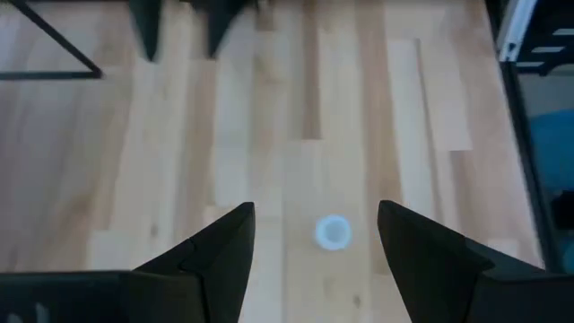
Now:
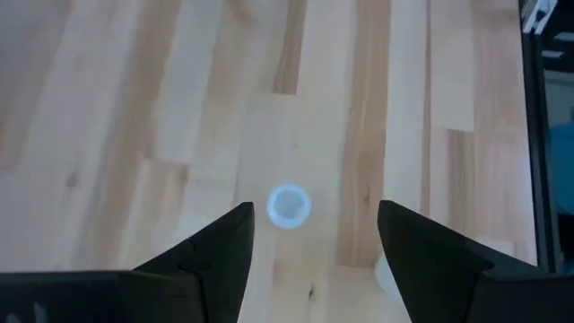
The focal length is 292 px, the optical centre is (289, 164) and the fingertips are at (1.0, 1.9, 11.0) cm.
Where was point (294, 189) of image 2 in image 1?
[337, 218]
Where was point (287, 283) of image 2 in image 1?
[335, 294]
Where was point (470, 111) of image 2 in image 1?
[466, 133]
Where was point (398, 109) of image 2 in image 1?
[406, 140]
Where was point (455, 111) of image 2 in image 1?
[453, 135]
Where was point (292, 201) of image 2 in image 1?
[337, 228]
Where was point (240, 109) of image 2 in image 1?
[278, 156]
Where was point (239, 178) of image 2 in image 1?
[285, 213]
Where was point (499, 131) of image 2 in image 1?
[492, 148]
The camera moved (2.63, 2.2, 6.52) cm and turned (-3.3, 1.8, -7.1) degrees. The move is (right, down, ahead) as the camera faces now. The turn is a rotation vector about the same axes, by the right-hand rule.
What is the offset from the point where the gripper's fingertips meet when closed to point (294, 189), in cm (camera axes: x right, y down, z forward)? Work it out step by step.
Match in image 1: (337, 218)
Lens distortion: small
Corrected for the turn = (337, 218) rotated by (3.3, -1.8, 7.1) degrees = (321, 205)
Parallax in x = 321 − 294 = 27 px
Pixels from centre = 321 − 289 = 32 px
Depth = (focal length × move right − pixels from centre × move ahead) ÷ parallax = (292 × 2.63 − 32 × 6.52) ÷ 27 = (767.96 − 208.64) ÷ 27 = 559.32 ÷ 27 = 20.7 cm
Right of the camera = (x − centre x) × depth ÷ focal length = (294 − 289) × 20.7 ÷ 292 = 0.4 cm
Down from the camera = (y − centre y) × depth ÷ focal length = (189 − 164) × 20.7 ÷ 292 = 1.8 cm
From the fingertips = (right, down, depth) − fingertips = (0.4, 1.8, 20.7) − (1.0, 1.9, 11.0) = (-0.6, -0.1, 9.7) cm
Between the fingers? no
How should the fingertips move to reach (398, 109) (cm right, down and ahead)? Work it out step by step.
Match in image 1: (406, 140)
Lens distortion: small
Corrected for the turn = (406, 140) rotated by (3.3, -1.8, 7.1) degrees = (399, 137)
Parallax in y = 137 − 109 = 28 px
Pixels from centre = 137 − 164 = -27 px
Depth = (focal length × move down − pixels from centre × move ahead) ÷ parallax = (292 × 2.2 − (-27) × 6.52) ÷ 28 = (642.4 − (-176.04)) ÷ 28 = 818.44 ÷ 28 = 29.2 cm
Right of the camera = (x − centre x) × depth ÷ focal length = (398 − 289) × 29.2 ÷ 292 = 10.9 cm
Down from the camera = (y − centre y) × depth ÷ focal length = (109 − 164) × 29.2 ÷ 292 = -5.5 cm
From the fingertips = (right, down, depth) − fingertips = (10.9, -5.5, 29.2) − (1.0, 1.9, 11.0) = (9.9, -7.4, 18.2) cm
Between the fingers? no
